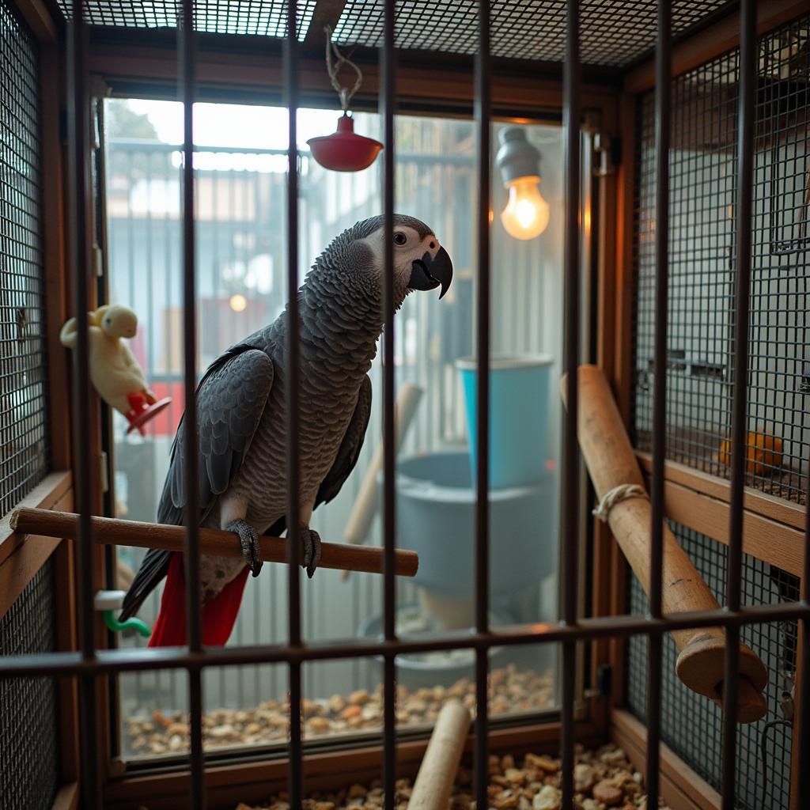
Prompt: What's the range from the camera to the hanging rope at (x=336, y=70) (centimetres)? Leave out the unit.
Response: 83.3

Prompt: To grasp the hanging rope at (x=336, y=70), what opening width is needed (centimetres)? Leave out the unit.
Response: 2.2

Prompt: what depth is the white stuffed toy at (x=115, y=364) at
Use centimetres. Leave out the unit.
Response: 82.4

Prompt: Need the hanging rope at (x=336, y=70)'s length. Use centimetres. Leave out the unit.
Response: 6.8

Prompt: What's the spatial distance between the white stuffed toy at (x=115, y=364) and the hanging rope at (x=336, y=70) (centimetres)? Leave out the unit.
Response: 28.3

